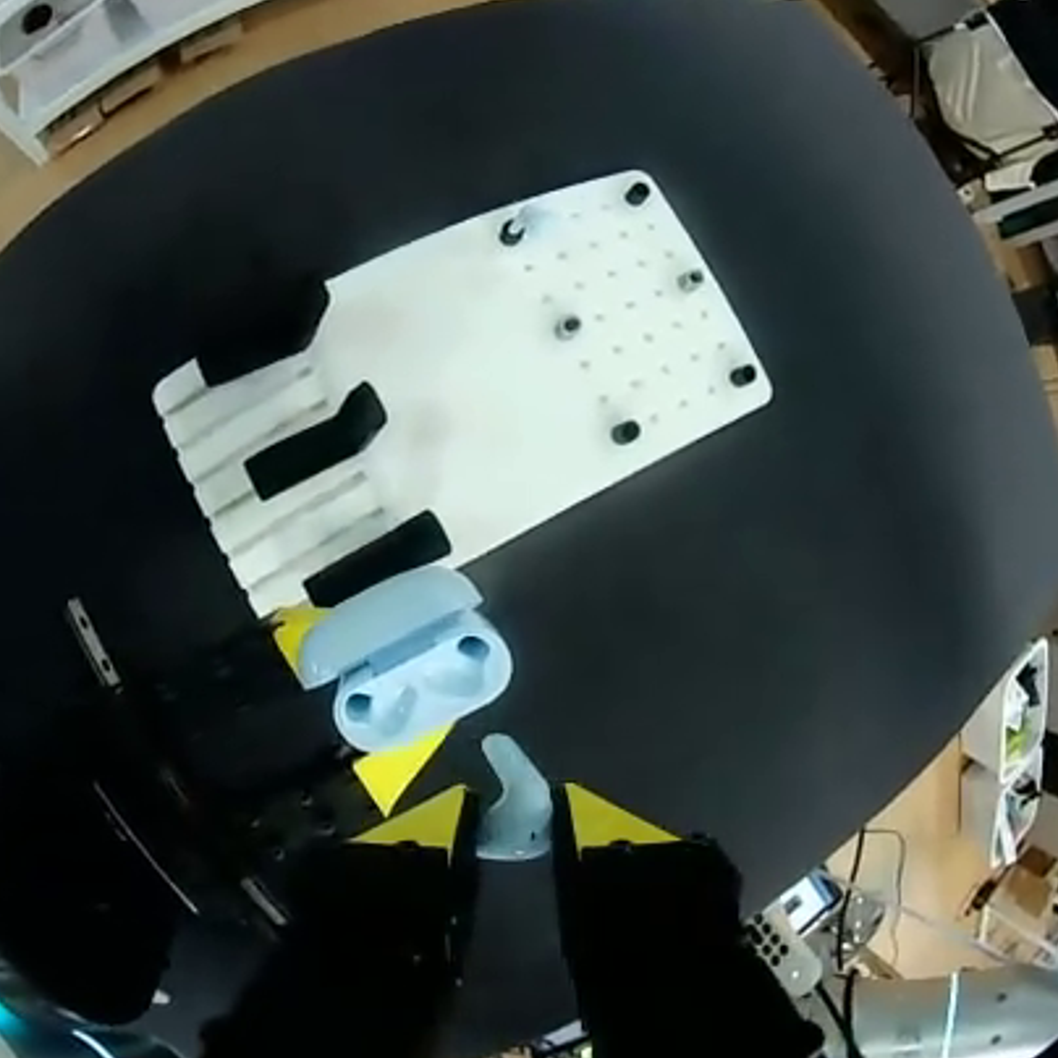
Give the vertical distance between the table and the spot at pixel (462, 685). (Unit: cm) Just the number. 12.8
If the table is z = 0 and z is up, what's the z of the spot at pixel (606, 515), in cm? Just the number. 0.0
